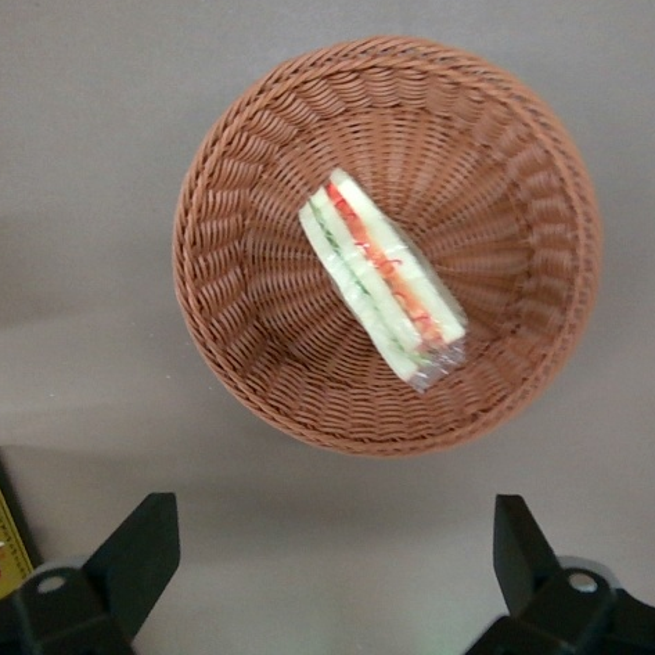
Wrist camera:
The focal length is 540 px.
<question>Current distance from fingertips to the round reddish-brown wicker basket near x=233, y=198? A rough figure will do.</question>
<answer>273 mm</answer>
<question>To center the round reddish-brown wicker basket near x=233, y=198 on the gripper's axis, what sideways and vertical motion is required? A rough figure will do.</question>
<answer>left by 90 mm, then up by 107 mm</answer>
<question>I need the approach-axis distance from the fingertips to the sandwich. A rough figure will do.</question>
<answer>175 mm</answer>
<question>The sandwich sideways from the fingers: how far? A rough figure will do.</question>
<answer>right by 15 mm</answer>
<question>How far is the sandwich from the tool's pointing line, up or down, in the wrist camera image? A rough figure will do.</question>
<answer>up by 56 mm</answer>
